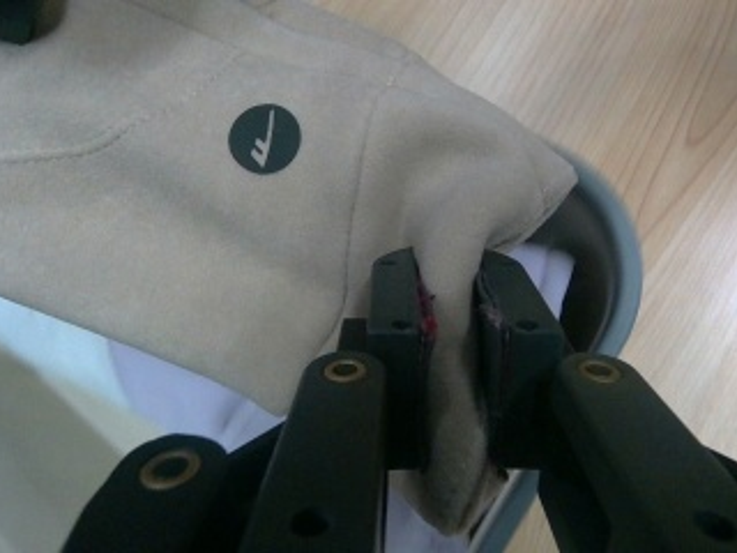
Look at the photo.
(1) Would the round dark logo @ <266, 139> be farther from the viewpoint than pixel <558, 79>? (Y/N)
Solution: N
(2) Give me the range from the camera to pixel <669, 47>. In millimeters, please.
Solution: 213 mm
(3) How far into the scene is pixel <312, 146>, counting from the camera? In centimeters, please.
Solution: 14.5 cm
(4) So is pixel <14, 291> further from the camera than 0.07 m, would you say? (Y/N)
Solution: Y
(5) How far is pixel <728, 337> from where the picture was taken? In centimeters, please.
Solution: 17.9 cm
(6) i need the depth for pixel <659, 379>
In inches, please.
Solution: 7.2 in
